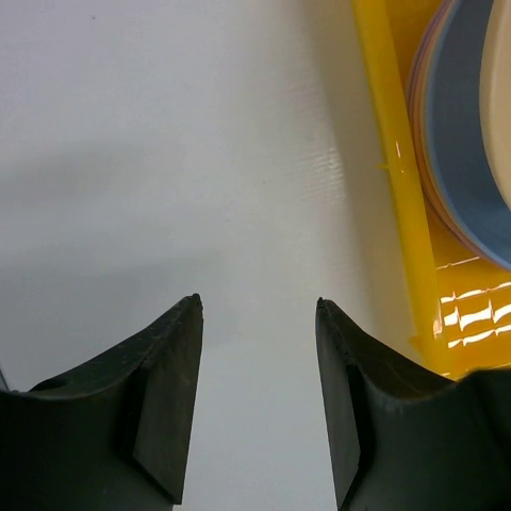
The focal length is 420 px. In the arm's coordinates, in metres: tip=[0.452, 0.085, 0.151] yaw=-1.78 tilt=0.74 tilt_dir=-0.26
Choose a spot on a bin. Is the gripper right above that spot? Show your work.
Bin: at (399, 170)
Where the gripper would land: (261, 256)
Offset right in the image ≈ 0.074 m
Offset up in the image ≈ 0.054 m
Image right, in the arm's axes = (cos(yaw), sin(yaw)) = (cos(-1.78), sin(-1.78)) = (-0.208, -0.978)
Image up, in the arm's axes = (-sin(yaw), cos(yaw)) = (0.978, -0.208)
Move = offset right * image right + offset up * image up = 0.074 * (-0.208, -0.978) + 0.054 * (0.978, -0.208) = (0.037, -0.084) m
New position = tip + move = (0.452, 0.085) + (0.037, -0.084) = (0.489, 0.001) m
Distance to move = sqrt(0.037^2 + (-0.084)^2) = 0.092 m
Lined up (within 0.02 m)? 0.092 >= 0.02, so no
